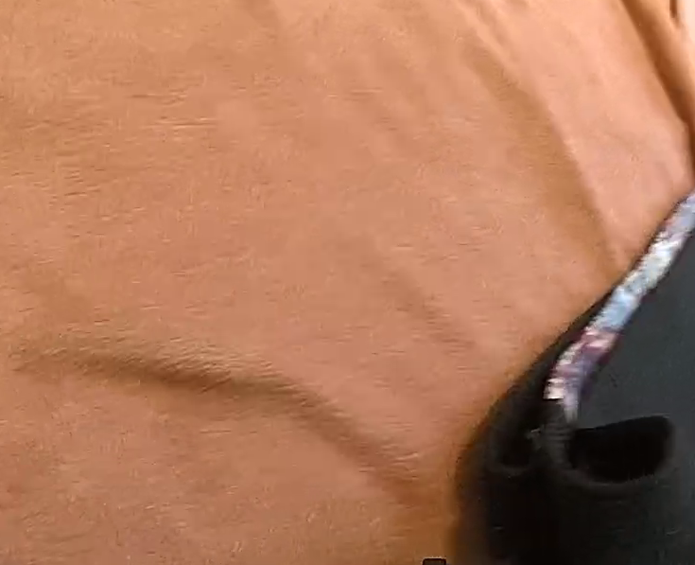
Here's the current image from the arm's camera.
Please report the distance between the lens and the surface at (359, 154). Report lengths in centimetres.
14.5 cm
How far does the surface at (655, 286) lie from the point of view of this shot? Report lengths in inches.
7.2 in
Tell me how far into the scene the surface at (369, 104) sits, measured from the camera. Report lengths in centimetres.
15.3 cm
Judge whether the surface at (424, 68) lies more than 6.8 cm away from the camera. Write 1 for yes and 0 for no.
1
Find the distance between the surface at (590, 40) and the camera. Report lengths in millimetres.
237 mm
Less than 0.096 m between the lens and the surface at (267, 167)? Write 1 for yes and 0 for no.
0
